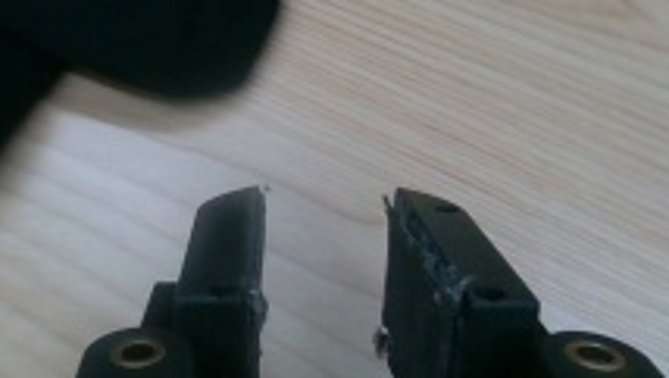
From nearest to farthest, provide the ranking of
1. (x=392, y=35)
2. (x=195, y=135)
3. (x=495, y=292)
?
(x=495, y=292) → (x=195, y=135) → (x=392, y=35)

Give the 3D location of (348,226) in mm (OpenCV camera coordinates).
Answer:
(3, 8, 152)

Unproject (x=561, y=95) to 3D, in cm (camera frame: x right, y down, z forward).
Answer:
(5.6, -2.3, 18.0)

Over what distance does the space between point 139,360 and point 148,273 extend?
7.1cm

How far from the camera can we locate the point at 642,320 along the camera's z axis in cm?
15.3

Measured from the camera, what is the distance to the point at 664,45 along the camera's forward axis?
195mm

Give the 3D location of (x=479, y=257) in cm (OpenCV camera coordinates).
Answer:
(1.7, 0.8, 8.4)

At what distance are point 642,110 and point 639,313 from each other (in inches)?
2.20

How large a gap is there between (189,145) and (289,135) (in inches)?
0.93

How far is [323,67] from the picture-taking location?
0.172m

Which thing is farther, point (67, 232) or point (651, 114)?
point (651, 114)

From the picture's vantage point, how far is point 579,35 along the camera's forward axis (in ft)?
0.627

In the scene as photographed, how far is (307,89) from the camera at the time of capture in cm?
16.8

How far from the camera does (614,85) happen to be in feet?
0.605

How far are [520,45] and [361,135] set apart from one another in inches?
2.11

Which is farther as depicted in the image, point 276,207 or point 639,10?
point 639,10

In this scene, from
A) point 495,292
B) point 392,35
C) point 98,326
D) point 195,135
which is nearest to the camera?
point 495,292

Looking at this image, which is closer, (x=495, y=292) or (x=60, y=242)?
(x=495, y=292)

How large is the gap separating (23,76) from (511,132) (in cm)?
11.5

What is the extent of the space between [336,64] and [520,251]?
0.208ft

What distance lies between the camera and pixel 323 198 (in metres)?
0.154

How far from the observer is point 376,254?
149 mm

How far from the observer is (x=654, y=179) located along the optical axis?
172 mm
